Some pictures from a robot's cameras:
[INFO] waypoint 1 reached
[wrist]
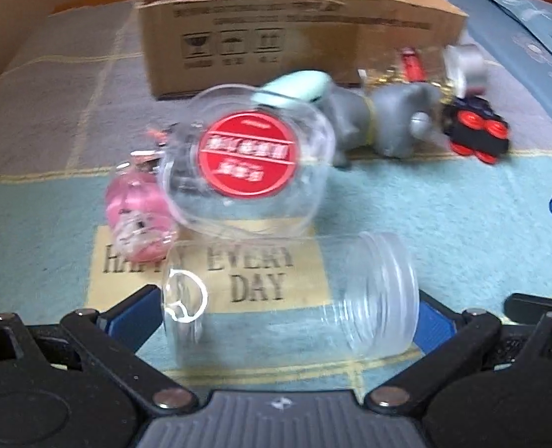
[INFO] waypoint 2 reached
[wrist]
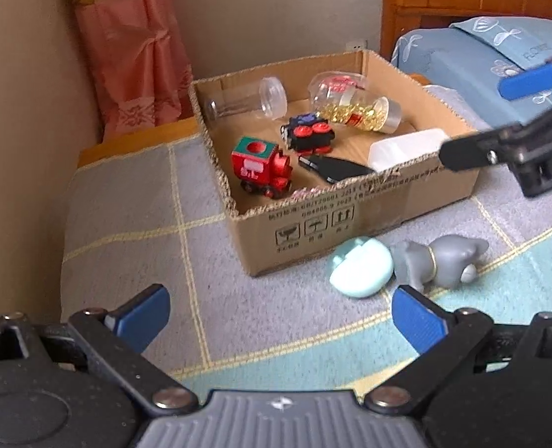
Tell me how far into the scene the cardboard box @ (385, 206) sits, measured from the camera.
Close to 312 mm.
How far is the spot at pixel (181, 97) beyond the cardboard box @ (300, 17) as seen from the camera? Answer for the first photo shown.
My estimate is 37 mm.
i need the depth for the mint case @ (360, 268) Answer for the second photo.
Around 290 mm.
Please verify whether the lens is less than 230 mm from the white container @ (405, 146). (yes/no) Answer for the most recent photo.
no
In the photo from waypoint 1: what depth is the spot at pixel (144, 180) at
I'd say 177 mm.
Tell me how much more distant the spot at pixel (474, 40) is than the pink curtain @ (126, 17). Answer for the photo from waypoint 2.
Around 291 mm deeper.
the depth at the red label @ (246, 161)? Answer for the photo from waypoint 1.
159 mm from the camera.
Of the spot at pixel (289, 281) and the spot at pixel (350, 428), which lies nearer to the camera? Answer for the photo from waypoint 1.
Should be the spot at pixel (350, 428).
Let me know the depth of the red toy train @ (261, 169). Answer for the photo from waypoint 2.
Roughly 328 mm.
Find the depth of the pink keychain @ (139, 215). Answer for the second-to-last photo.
About 165 mm from the camera.
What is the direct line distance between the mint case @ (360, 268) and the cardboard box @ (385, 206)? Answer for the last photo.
Roughly 62 mm.
